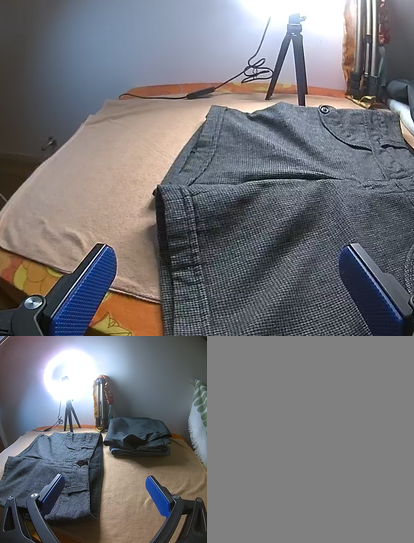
| pixel <27, 86>/pixel <222, 93> closer to camera | pixel <222, 93> |
| distance from camera to the tan blanket at <82, 175> | 395 mm |
| closer one (pixel <381, 163>, pixel <93, 281>) | pixel <93, 281> |
| measured depth of pixel <10, 243> | 282 mm |
| pixel <354, 311> vs pixel <185, 23> closest | pixel <354, 311> |
| dist pixel <10, 243> to the tan blanket at <82, 175> | 163 mm |
